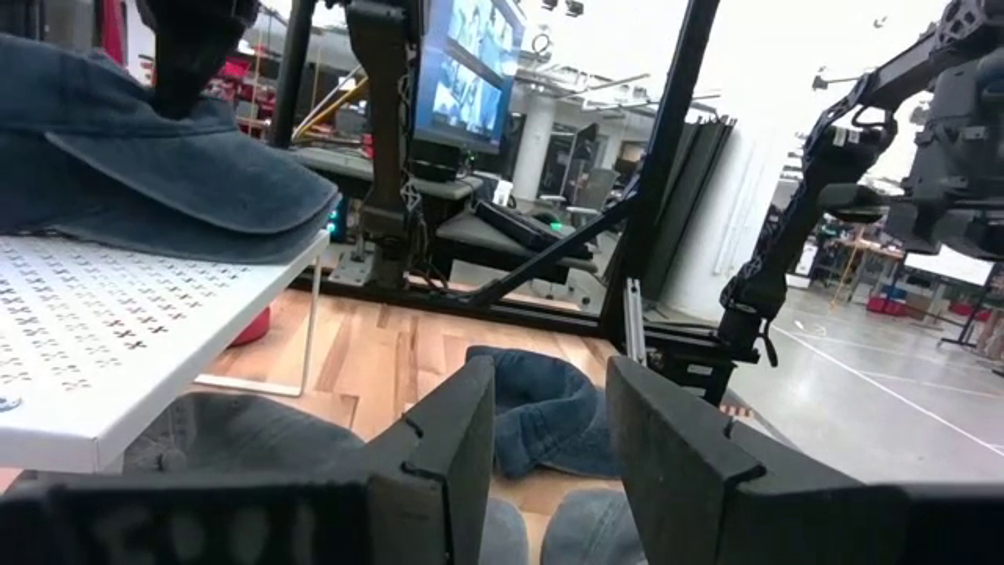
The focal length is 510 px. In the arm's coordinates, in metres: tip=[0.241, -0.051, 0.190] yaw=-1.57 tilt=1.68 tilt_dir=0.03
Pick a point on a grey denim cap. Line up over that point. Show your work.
Grey denim cap: at (242, 193)
Going straight down, the gripper lands at: (505, 549)
Offset right in the picture: about -0.153 m
Offset up in the picture: about 0.167 m
Picture right, in the arm's axes = (cos(yaw), sin(yaw)) = (cos(-1.57), sin(-1.57)) = (0.001, -1.000)
Picture up, in the arm's axes = (-sin(yaw), cos(yaw)) = (1.000, 0.001)
Move = offset right * picture right + offset up * picture up = -0.153 * (0.001, -1.000) + 0.167 * (1.000, 0.001) = (0.167, 0.153) m
Target = tip + move = (0.241, -0.051) + (0.167, 0.153) = (0.408, 0.102) m
Length of the move = sqrt(0.167^2 + 0.153^2) = 0.226 m
Lined up before moving (within 0.02 m)? 0.226 >= 0.02, so no
